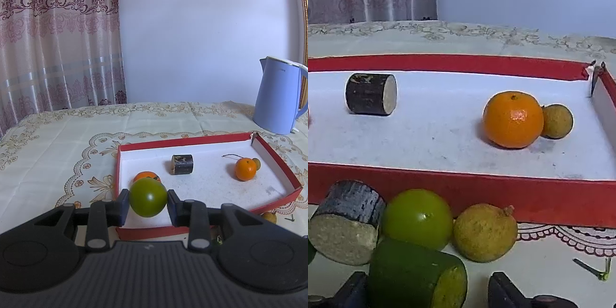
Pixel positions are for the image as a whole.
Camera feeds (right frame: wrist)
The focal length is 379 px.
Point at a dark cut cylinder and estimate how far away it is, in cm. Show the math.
Pixel: (371, 94)
Edges: (370, 115), (371, 73)
Apparent size = √((371 - 370)² + (115 - 73)²) = 42 px
Physical size ≈ 3.4 cm
Depth = focal length · physical size / apparent size = 379 · 3.4 / 42 = 30.7 cm
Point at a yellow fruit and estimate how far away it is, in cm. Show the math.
Pixel: (486, 232)
Edges: (453, 231), (517, 235)
Apparent size = √((517 - 453)² + (235 - 231)²) = 64 px
Physical size ≈ 3.1 cm
Depth = focal length · physical size / apparent size = 379 · 3.1 / 64 = 18.4 cm
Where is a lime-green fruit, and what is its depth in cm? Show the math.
Pixel: (418, 217)
Edges: (386, 208), (452, 226)
Apparent size = √((452 - 386)² + (226 - 208)²) = 68 px
Physical size ≈ 3.2 cm
Depth = focal length · physical size / apparent size = 379 · 3.2 / 68 = 17.8 cm
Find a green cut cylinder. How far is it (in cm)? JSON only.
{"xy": [416, 289], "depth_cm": 14.0}
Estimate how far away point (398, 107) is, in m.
0.32
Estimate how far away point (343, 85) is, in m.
0.36
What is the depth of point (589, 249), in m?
0.19
